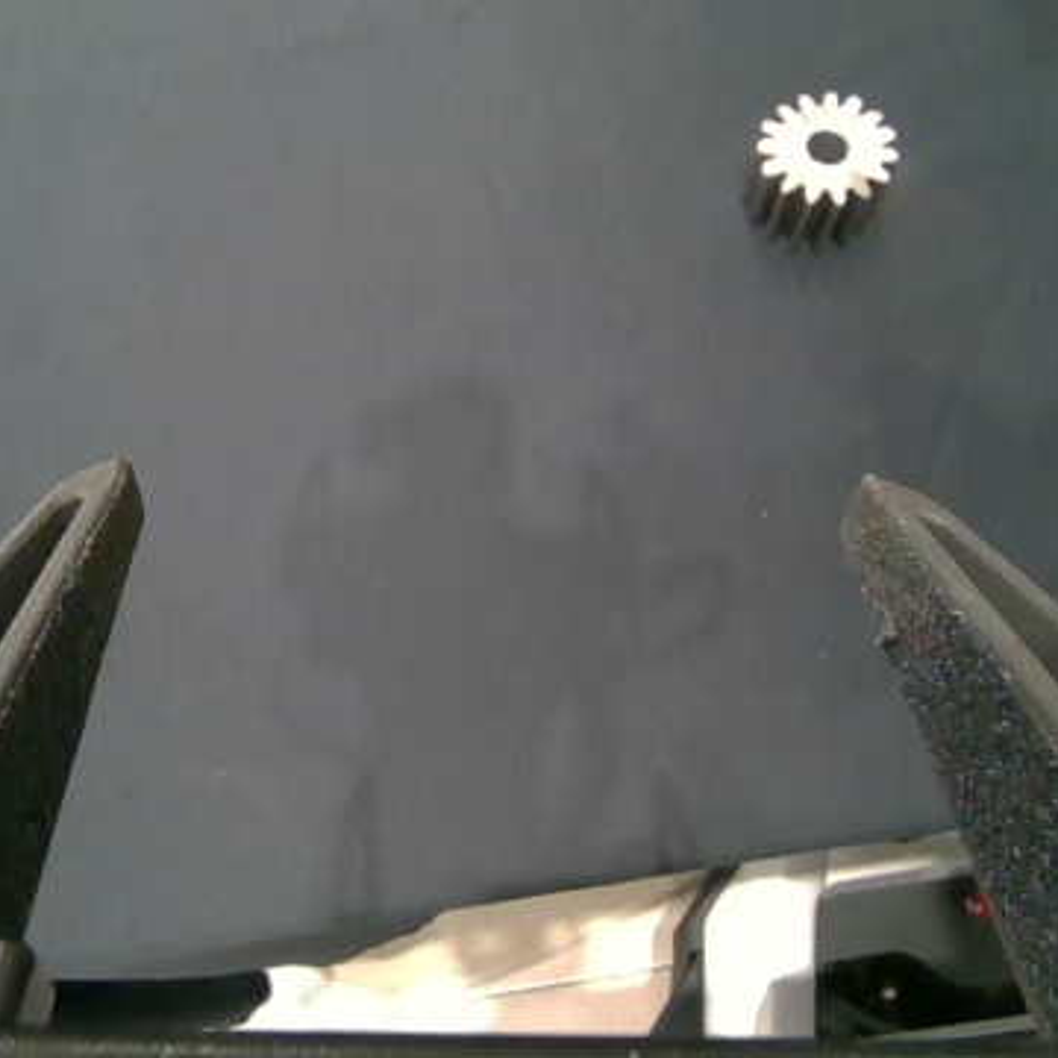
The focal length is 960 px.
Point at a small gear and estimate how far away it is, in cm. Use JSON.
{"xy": [830, 157], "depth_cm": 36.5}
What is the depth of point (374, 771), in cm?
33.4
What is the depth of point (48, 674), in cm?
9.2
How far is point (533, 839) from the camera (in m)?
0.322
